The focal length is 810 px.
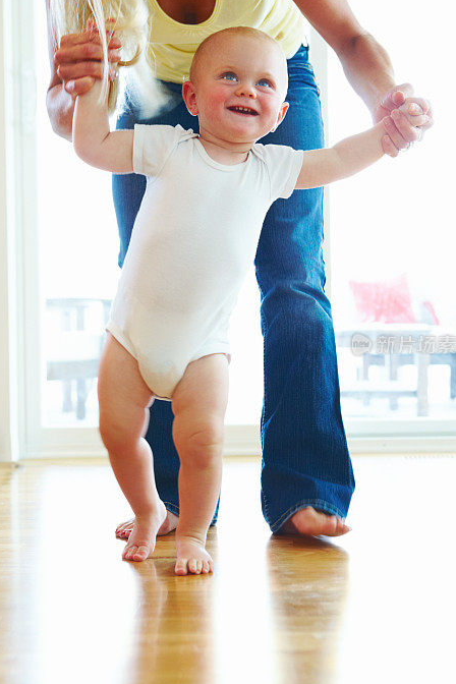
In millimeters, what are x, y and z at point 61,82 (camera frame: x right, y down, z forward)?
(-243, -378, 1182)

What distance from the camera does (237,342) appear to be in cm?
236

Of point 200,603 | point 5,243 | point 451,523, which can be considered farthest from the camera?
point 5,243

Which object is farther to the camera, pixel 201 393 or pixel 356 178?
pixel 356 178

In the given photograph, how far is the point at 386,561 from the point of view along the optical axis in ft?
3.45

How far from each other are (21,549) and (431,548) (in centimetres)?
58

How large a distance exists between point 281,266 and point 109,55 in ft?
1.35

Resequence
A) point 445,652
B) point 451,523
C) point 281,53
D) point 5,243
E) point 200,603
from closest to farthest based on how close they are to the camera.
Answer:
point 445,652 < point 200,603 < point 281,53 < point 451,523 < point 5,243

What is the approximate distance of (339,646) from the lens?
0.74m

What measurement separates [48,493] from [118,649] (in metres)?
0.94

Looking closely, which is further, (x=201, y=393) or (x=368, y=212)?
(x=368, y=212)

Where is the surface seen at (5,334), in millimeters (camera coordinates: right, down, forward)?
(-608, -21, 2217)

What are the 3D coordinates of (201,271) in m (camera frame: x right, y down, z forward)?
(-0.03, -0.09, 1.04)

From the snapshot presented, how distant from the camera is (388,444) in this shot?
2279 millimetres

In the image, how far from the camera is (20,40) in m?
2.31

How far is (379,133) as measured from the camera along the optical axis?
1.08 metres

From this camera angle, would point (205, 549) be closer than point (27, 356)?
Yes

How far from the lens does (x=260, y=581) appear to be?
963 millimetres

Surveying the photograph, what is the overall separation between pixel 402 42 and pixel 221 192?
160 cm

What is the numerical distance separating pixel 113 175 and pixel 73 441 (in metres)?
1.15

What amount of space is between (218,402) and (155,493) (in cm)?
17

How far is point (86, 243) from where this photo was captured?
7.72 ft

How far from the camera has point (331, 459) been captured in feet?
3.94
